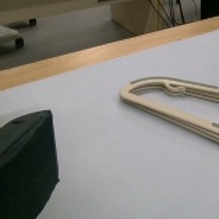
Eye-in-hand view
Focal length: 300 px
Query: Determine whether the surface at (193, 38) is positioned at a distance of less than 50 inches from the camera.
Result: yep
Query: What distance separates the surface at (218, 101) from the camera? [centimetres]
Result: 39.3 centimetres
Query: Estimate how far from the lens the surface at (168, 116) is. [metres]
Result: 0.368 metres
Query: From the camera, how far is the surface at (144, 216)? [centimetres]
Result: 26.8 centimetres
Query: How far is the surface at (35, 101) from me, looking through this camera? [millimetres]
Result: 424 millimetres
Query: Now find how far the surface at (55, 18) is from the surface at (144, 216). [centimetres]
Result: 222.0 centimetres
